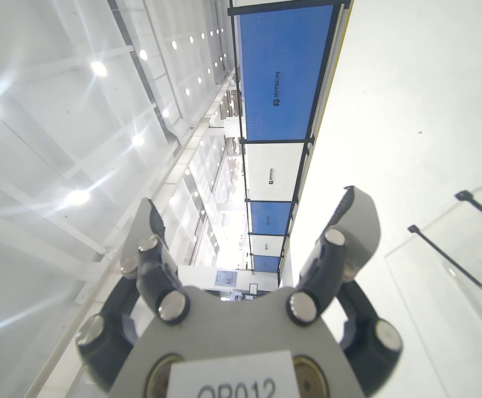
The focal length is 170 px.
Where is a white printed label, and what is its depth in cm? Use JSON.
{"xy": [266, 375], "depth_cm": 4.3}
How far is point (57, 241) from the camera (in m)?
2.11
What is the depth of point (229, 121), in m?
5.07
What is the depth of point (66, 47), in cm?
220.1
